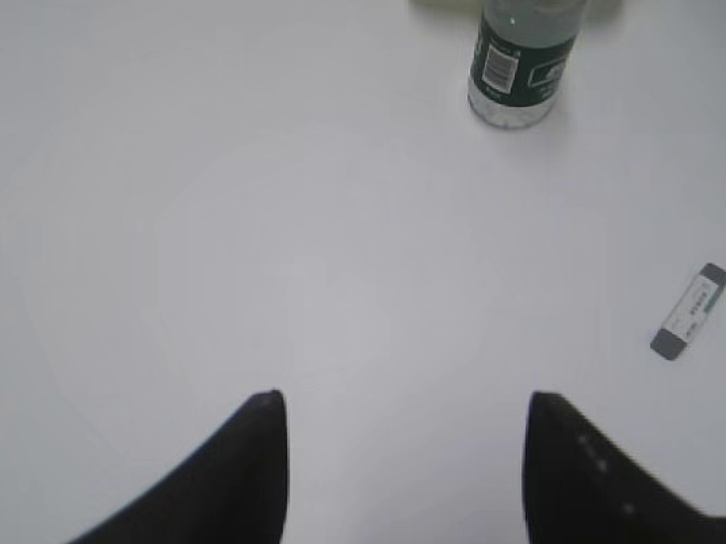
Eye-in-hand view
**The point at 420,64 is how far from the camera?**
0.469 m

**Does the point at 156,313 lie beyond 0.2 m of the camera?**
Yes

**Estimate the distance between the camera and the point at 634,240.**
0.405 m

